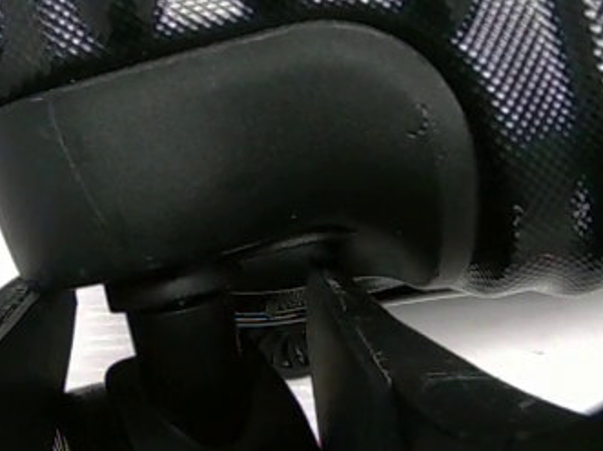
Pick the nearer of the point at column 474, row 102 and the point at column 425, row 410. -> It looks like the point at column 425, row 410 is nearer.
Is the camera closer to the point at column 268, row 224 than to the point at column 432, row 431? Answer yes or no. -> no
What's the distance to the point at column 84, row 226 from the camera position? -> That's 11.2 centimetres.
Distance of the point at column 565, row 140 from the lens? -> Somewhere near 12.7 centimetres.
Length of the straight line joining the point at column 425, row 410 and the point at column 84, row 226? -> Looks like 6.3 centimetres.
